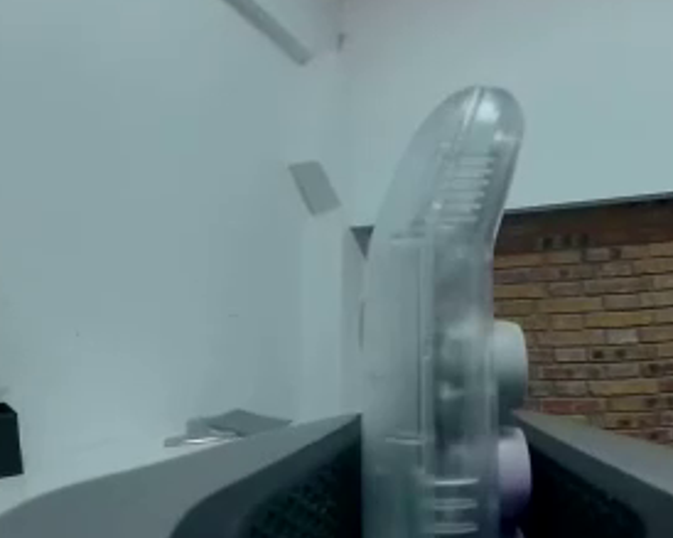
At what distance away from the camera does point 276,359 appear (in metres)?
1.43

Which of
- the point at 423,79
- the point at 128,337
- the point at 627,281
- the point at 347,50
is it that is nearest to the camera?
the point at 128,337

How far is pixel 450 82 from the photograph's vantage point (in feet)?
4.52

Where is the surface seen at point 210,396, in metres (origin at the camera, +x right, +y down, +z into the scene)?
(-0.403, 0.397, 1.168)

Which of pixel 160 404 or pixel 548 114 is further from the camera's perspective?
pixel 548 114

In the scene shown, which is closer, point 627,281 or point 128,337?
point 128,337

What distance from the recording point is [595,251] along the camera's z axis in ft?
3.82

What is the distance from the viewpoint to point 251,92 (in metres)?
1.35

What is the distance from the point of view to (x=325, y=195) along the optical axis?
1.55m

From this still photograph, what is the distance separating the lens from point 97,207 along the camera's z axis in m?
0.91

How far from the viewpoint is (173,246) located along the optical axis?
1099 mm

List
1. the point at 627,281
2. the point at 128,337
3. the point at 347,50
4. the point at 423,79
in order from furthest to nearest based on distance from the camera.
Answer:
the point at 347,50 > the point at 423,79 > the point at 627,281 > the point at 128,337

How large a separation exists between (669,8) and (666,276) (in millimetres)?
1114

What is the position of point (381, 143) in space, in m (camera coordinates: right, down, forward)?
(0.180, -0.533, 1.520)

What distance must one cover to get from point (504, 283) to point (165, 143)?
1.27 meters

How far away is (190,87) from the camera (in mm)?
1126

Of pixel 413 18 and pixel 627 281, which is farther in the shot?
pixel 413 18

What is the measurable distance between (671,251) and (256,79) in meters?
1.72

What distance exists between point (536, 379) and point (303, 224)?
1.14 meters

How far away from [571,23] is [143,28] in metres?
1.55

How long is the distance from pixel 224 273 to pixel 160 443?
1.788ft

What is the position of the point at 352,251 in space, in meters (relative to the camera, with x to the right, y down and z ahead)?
(0.066, -0.073, 1.605)

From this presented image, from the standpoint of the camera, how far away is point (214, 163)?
1222 millimetres
